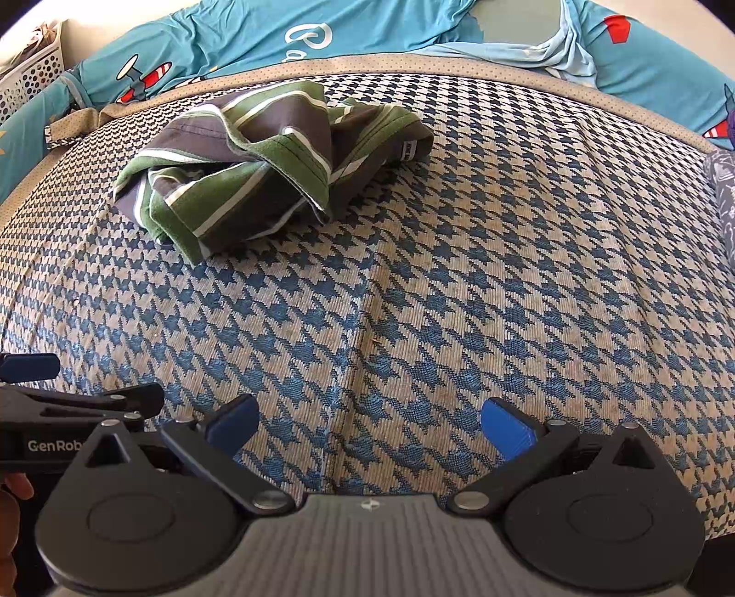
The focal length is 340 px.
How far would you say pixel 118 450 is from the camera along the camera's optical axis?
6.6 cm

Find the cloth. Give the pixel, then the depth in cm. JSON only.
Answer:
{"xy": [483, 285], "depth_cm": 19.7}

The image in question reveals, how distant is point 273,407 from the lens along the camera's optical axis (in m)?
0.165

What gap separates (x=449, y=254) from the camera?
0.697 ft

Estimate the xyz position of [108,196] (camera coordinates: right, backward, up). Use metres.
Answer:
(-0.299, -0.286, 0.141)

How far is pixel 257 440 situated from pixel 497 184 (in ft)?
0.823

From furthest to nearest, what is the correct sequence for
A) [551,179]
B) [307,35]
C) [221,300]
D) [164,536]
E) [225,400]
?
1. [307,35]
2. [551,179]
3. [221,300]
4. [225,400]
5. [164,536]

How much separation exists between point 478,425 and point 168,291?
0.214 metres

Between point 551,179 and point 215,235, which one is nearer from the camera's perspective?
point 215,235

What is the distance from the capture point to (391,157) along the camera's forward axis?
0.244m

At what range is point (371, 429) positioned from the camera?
15.9cm

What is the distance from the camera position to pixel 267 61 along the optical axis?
1.314 ft

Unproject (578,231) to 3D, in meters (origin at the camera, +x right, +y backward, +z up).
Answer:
(0.158, -0.221, 0.068)

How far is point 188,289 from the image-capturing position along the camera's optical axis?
0.686 ft

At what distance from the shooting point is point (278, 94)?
18.4cm

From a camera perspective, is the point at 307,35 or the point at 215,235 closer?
the point at 215,235

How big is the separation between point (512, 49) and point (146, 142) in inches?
20.73

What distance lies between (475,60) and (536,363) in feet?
1.389

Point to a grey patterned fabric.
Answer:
(726,193)
